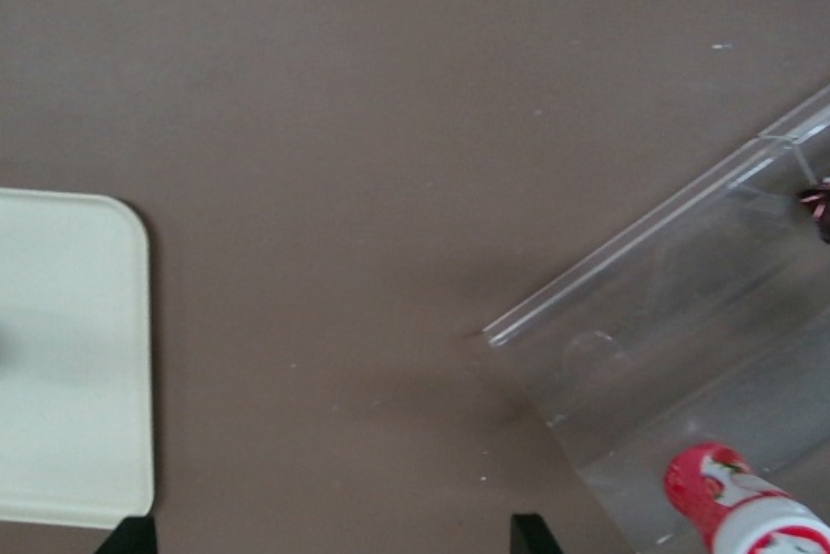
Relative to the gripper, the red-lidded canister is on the right.
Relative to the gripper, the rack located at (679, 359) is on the right.
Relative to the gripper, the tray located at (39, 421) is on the left.
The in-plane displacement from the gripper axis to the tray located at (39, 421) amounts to 257 mm to the left and 74 mm down.
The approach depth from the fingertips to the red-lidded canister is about 134 mm.
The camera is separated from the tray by 474 mm.
